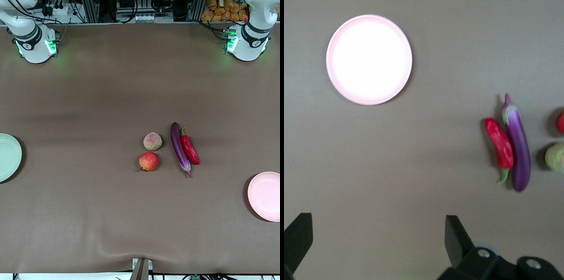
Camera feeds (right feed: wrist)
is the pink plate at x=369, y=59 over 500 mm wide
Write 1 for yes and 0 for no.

0

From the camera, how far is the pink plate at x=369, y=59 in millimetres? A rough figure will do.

532 mm

